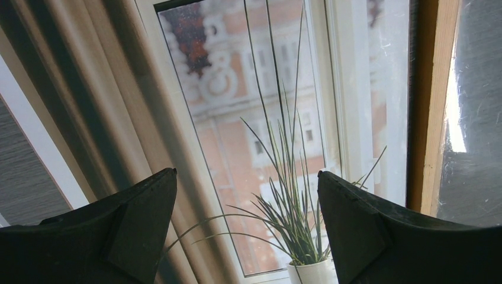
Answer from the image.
L/R offset to the pane located at (209, 51) (mm; use signs: + is right) = -27
tool tip to the pane located at (209, 51) along axis (mm) = 84
